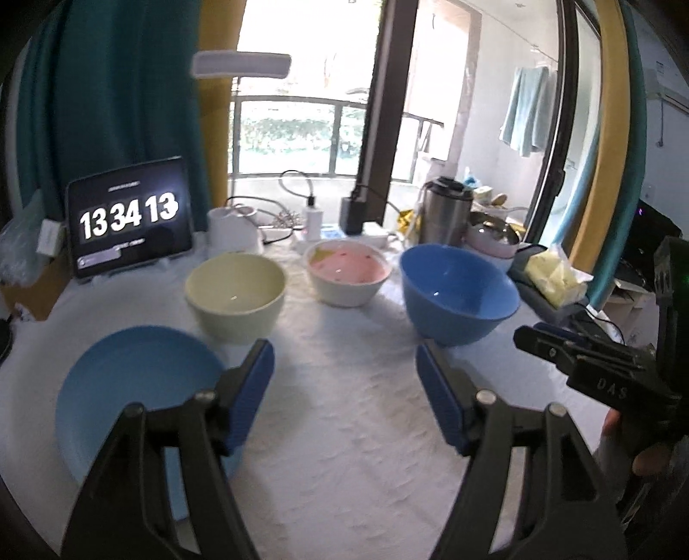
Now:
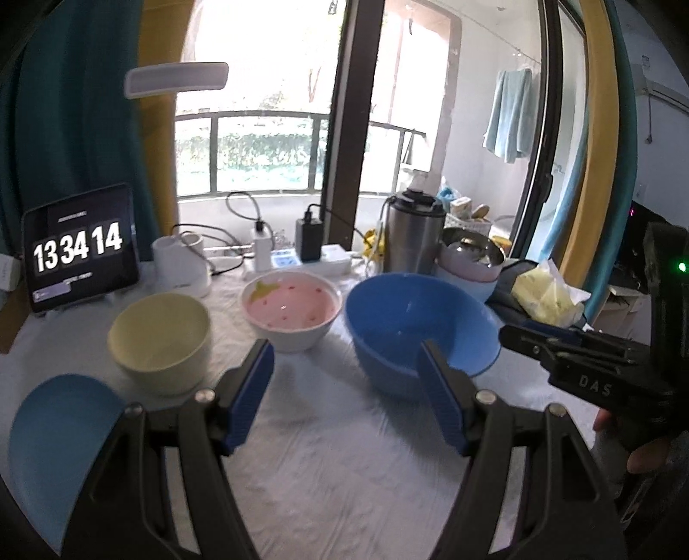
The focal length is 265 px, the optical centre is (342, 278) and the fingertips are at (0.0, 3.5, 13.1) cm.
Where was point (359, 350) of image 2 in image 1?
[408, 303]
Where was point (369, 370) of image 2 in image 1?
[416, 319]
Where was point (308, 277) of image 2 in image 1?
[359, 245]
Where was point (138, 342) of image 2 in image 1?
[217, 292]
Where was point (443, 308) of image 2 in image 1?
[473, 276]
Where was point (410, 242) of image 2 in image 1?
[442, 221]
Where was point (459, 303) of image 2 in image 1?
[486, 273]
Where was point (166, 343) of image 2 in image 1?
[245, 293]
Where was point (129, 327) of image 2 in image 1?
[206, 279]
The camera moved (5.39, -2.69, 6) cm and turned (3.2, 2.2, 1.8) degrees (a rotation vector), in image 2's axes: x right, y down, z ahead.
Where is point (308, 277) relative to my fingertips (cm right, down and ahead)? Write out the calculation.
Match in image 1: (359, 245)
Lens distortion: small
Corrected for the turn = (359, 245) rotated by (-3.2, -2.2, -1.8) degrees = (348, 260)
Parallax in x = 348 - 308 = 40 px
Pixels from centre = 348 - 342 = 6 px
Depth = (focal length · move right - pixels from centre · move ahead) / parallax = (265 · 5.39 - 6 · 6) / 40 = (1428.35 - 36) / 40 = 1392.35 / 40 = 34.8 cm
Right of the camera = (x - centre x) · depth / focal length = (308 - 342) · 34.8 / 265 = -4.5 cm
Down from the camera = (y - centre y) · depth / focal length = (277 - 278) · 34.8 / 265 = -0.1 cm
Offset = (right, down, depth) - fingertips = (-4.5, -0.1, 34.8) - (0.0, 3.5, 13.1) = (-4.5, -3.6, 21.7) cm
Between the fingers? no
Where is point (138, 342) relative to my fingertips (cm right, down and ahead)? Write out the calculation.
Match in image 1: (217, 292)
Lens distortion: too large to triangulate
Estimated depth ≈ 22.6 cm
Right of the camera ≈ -23.1 cm
Down from the camera ≈ 7.2 cm
Offset = (right, down, depth) - fingertips = (-23.1, 7.2, 22.6) - (0.0, 3.5, 13.1) = (-23.1, 3.7, 9.5) cm
Between the fingers? no
